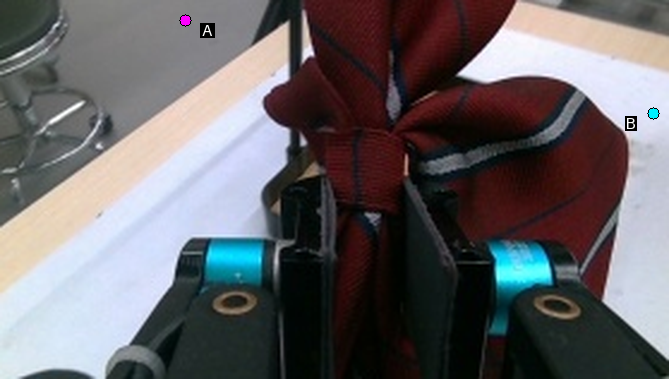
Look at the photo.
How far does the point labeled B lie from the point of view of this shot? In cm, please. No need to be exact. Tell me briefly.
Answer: Roughly 44 centimetres.
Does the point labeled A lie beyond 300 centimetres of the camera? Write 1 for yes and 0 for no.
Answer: 0
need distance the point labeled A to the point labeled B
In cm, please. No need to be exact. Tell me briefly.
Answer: Just about 170 centimetres.
